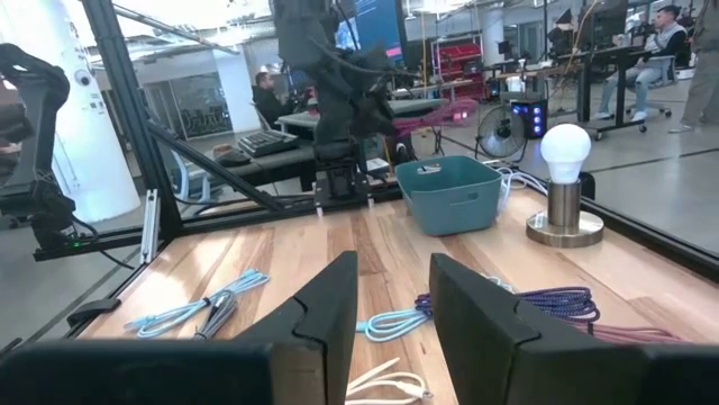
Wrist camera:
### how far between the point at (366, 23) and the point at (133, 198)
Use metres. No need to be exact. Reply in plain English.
Straight-line distance, the point at (366, 23) to the point at (133, 198): 3.6 m.

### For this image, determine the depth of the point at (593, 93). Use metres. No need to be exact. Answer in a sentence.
From the viewpoint of this photo, the point at (593, 93) is 4.4 m away.

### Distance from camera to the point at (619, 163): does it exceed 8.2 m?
nope

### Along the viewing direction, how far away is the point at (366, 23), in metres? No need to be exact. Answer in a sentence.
The scene depth at the point at (366, 23) is 1.0 m.

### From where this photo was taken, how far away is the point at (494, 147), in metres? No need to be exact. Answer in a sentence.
The depth of the point at (494, 147) is 3.9 m.

